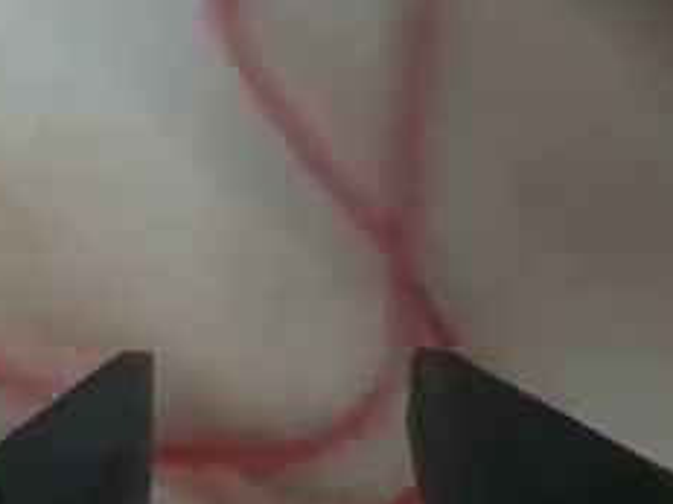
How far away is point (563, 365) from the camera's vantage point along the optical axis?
116 mm

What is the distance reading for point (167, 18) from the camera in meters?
0.11

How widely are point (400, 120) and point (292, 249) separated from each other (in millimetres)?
20

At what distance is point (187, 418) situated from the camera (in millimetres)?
122

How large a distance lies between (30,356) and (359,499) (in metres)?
0.05

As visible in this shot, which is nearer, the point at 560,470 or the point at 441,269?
the point at 560,470

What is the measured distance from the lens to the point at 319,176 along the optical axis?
0.11 metres

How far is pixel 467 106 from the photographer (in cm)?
11.1

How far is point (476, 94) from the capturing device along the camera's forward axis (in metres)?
0.11

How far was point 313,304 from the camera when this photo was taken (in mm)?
117

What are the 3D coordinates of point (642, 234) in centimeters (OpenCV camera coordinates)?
(3.4, -0.2, 11.2)

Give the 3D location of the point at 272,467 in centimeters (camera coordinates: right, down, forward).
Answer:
(-0.9, 2.7, 12.2)

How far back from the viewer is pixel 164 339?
4.73 inches

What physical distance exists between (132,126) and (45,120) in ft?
0.04

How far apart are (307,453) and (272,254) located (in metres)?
0.03

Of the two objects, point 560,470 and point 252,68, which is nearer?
point 560,470

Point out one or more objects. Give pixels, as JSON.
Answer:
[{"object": "twisted red band", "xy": [400, 243]}]
